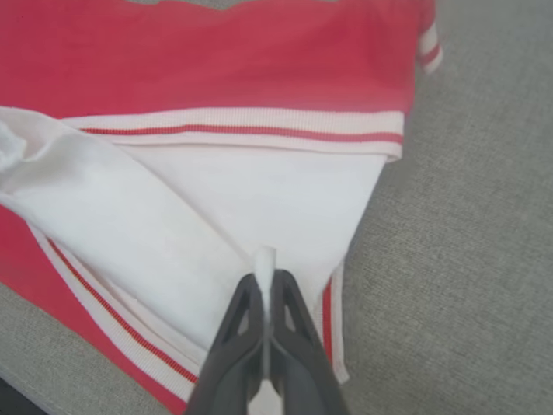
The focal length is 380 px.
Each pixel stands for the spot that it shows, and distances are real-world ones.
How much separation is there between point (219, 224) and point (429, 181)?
0.08 metres

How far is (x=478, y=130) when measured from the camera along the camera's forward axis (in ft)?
0.51

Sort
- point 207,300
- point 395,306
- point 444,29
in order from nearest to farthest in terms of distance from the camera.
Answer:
1. point 207,300
2. point 395,306
3. point 444,29

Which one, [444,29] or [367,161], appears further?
[444,29]

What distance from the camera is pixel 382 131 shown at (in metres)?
0.13

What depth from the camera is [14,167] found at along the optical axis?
12.0cm

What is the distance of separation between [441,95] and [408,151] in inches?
1.10

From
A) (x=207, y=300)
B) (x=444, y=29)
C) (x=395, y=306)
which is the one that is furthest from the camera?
(x=444, y=29)

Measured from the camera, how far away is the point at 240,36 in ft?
0.47

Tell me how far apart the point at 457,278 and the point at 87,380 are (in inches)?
6.00

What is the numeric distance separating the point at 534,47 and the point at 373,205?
0.320ft

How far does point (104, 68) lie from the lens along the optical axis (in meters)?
0.15

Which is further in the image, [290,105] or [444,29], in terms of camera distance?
[444,29]

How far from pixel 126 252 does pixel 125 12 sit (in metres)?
0.11

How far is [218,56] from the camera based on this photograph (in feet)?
0.47

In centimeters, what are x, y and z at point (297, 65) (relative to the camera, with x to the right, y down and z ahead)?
(0.7, -5.0, 13.7)

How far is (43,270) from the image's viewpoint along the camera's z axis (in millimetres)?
149

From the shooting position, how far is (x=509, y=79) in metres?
0.16

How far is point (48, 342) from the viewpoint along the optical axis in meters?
0.16

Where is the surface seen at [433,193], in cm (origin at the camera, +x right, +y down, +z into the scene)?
(6.1, -0.5, 15.1)

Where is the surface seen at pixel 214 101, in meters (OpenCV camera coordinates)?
(-0.023, -0.038, 0.139)

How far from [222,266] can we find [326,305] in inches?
1.62

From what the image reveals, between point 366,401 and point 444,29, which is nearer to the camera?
point 366,401
